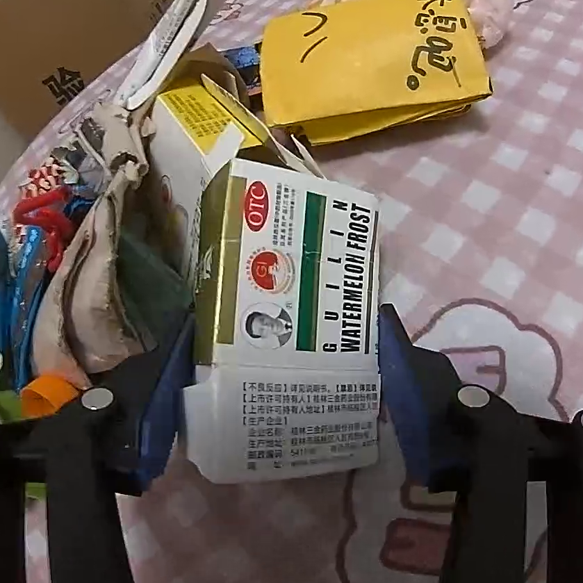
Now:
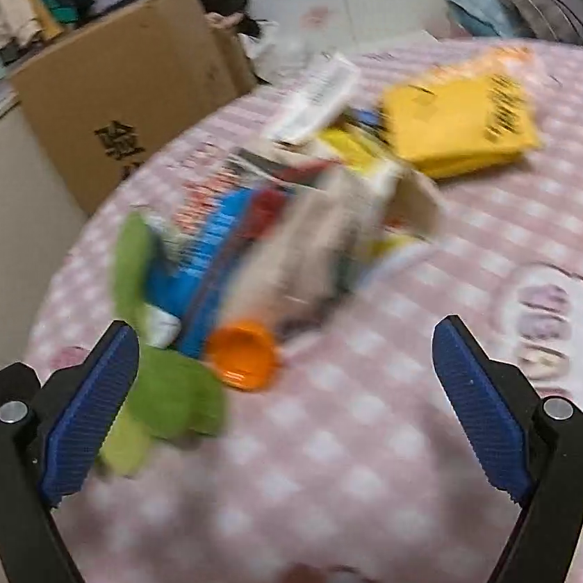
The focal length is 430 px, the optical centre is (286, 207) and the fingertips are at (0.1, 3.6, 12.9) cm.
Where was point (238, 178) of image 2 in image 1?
[62, 168]
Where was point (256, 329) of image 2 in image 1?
[50, 388]
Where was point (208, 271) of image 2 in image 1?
[19, 302]
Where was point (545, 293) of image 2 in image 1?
[477, 360]
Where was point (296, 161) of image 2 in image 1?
[121, 139]
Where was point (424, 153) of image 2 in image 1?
[305, 113]
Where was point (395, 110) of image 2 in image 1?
[270, 48]
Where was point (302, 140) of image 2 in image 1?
[136, 103]
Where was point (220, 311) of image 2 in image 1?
[28, 359]
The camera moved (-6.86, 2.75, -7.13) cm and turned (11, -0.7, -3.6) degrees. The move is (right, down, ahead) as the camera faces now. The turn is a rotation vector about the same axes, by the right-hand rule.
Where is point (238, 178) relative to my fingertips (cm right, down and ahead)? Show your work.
In image 1: (62, 168)
Lens distortion: too large to triangulate
Depth ~ 25.1 cm
Right of the camera = (x - centre x) * depth / focal length = (238 - 286) * 25.1 / 430 = -2.8 cm
Down from the camera = (y - centre y) * depth / focal length = (178 - 207) * 25.1 / 430 = -1.7 cm
From the fingertips = (right, down, depth) - fingertips = (-2.8, -1.7, 25.1) - (0.1, 3.6, 12.9) = (-2.9, -5.3, 12.2) cm
Between the fingers? no
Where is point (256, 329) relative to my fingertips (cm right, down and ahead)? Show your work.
In image 1: (50, 388)
Lens distortion: too large to triangulate
Depth ~ 18.0 cm
Right of the camera = (x - centre x) * depth / focal length = (256 - 286) * 18.0 / 430 = -1.3 cm
Down from the camera = (y - centre y) * depth / focal length = (329 - 207) * 18.0 / 430 = 5.1 cm
From the fingertips = (right, down, depth) - fingertips = (-1.3, 5.1, 18.0) - (0.1, 3.6, 12.9) = (-1.4, 1.5, 5.1) cm
Between the fingers? no
